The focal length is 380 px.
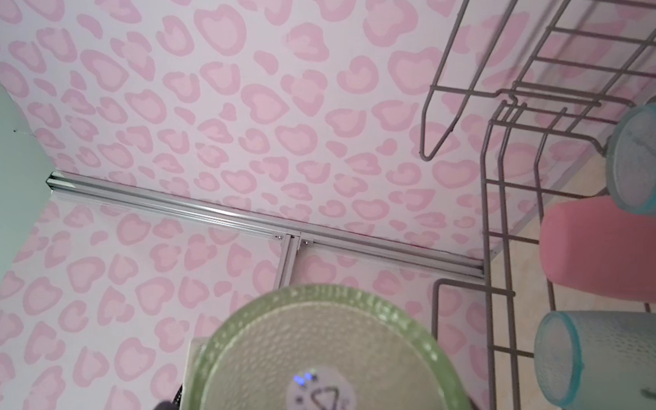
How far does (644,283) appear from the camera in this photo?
10.63 inches

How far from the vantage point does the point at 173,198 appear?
2.694 ft

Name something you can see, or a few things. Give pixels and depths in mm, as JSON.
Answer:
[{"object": "solid pink cup", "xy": [645, 256], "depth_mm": 267}, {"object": "pale-green dimpled plastic tumbler", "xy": [323, 335], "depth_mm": 78}]

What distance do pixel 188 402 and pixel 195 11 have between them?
0.53 meters

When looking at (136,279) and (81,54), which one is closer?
(81,54)

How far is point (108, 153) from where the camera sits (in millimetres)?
755

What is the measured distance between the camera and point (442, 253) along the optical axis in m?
0.81

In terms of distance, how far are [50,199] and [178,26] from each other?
56.0 cm

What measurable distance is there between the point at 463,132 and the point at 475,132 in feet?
0.05

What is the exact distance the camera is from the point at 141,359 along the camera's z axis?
2.218 feet

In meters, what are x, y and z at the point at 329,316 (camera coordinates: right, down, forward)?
(0.000, 0.022, 0.079)

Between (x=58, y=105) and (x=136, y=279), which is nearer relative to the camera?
(x=58, y=105)

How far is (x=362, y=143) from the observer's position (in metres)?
0.62

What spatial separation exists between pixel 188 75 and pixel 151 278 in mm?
400

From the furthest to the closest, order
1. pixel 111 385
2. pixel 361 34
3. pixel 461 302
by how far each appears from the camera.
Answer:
pixel 461 302 → pixel 111 385 → pixel 361 34

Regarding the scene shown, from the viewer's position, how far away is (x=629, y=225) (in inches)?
10.77

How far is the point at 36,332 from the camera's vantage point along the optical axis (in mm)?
682

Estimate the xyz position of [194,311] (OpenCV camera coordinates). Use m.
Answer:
(-0.262, 0.196, 0.730)
